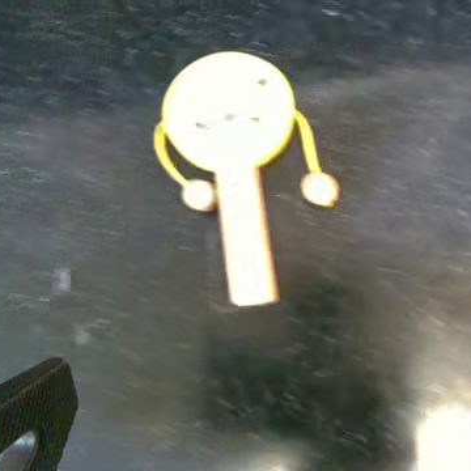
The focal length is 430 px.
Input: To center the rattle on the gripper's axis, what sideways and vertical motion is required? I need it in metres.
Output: Move the gripper 0.019 m left and 0.038 m up.
